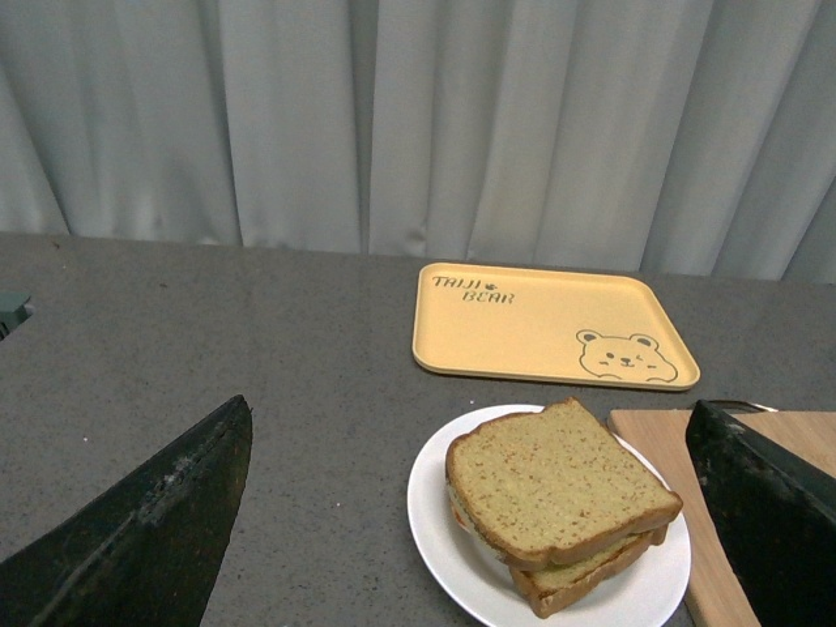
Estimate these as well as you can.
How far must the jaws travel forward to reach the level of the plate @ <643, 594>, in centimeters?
12.1cm
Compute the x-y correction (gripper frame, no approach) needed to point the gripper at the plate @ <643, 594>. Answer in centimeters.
Right: 13.5cm / down: 25.2cm
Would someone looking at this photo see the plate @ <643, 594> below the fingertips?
Yes
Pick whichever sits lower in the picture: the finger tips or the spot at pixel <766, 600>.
The spot at pixel <766, 600>
